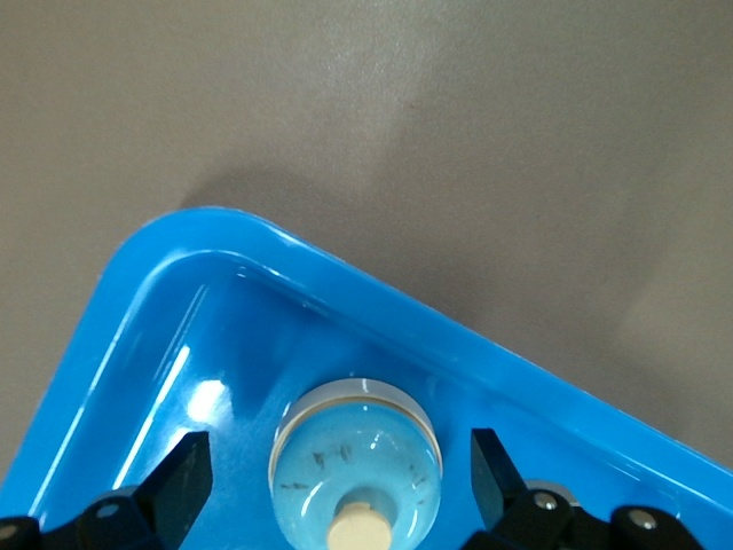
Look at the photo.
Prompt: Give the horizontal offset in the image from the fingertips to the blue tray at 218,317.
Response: left by 4.3 centimeters

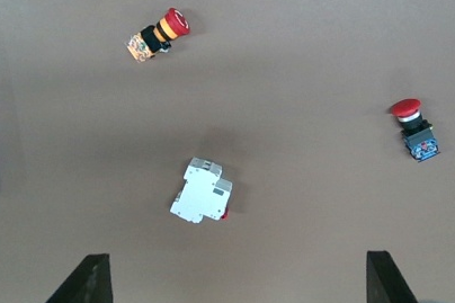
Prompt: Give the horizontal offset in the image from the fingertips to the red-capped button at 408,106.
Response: right by 19.4 centimeters

